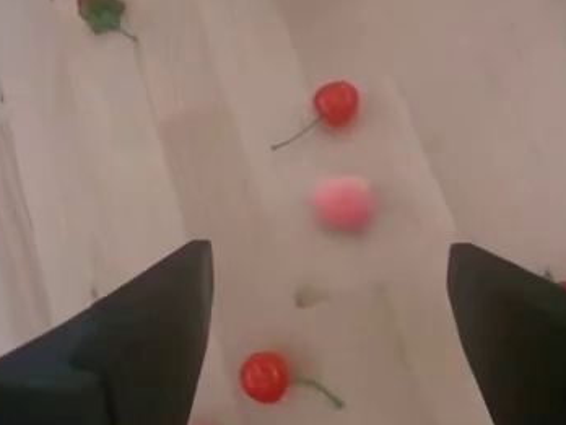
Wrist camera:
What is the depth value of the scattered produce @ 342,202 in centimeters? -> 27.5 cm.
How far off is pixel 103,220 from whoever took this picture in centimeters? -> 31.8 cm.
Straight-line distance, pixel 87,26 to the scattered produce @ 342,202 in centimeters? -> 20.6 cm.
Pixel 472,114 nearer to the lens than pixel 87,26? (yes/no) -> Yes.
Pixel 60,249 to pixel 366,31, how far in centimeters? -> 22.3 cm.
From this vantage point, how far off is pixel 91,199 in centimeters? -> 32.1 cm.
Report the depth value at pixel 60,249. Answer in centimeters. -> 32.1 cm.
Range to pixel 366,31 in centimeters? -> 30.2 cm.
